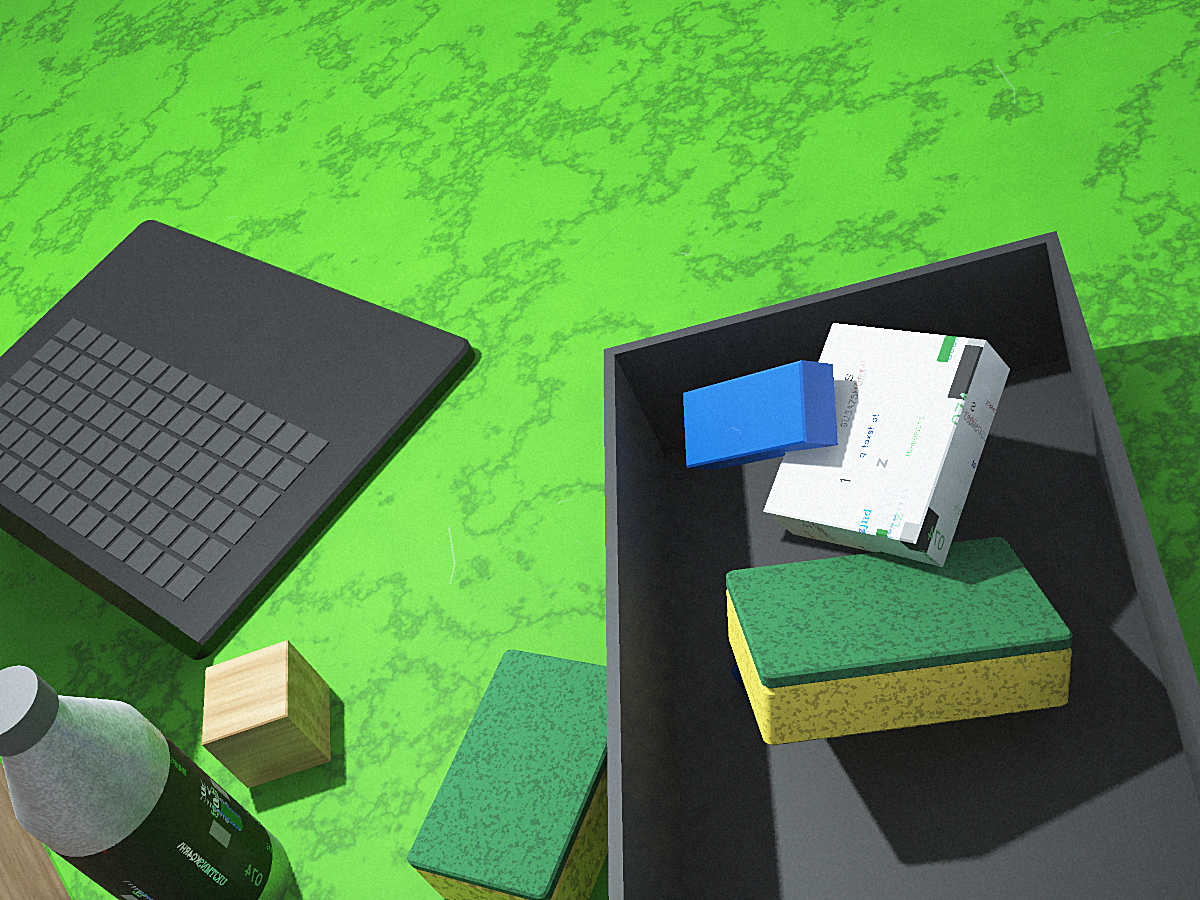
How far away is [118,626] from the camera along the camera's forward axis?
0.792 m

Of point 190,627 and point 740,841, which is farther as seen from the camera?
point 190,627

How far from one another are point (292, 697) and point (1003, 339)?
0.350m

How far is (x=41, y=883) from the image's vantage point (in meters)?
1.696

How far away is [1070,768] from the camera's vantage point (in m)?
0.561

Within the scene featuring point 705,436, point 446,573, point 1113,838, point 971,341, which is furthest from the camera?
point 446,573

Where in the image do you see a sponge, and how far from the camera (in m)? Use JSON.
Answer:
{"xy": [524, 788], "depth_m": 0.600}

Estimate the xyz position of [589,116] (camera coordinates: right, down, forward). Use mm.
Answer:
(-6, -204, 937)

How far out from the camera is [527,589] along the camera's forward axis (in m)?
0.711

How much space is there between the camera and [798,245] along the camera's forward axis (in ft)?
2.616

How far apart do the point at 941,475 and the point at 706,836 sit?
16.7 cm

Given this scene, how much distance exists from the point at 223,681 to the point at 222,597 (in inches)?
3.38

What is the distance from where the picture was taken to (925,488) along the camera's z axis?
1.879 ft

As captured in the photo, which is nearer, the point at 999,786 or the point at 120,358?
the point at 999,786

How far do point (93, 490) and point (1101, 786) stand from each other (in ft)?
1.833

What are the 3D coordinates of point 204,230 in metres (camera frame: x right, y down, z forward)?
(-0.260, -0.144, 1.006)

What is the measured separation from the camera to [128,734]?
0.574m

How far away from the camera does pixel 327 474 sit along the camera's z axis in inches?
31.19

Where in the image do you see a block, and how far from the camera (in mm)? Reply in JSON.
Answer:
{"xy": [761, 416], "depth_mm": 613}
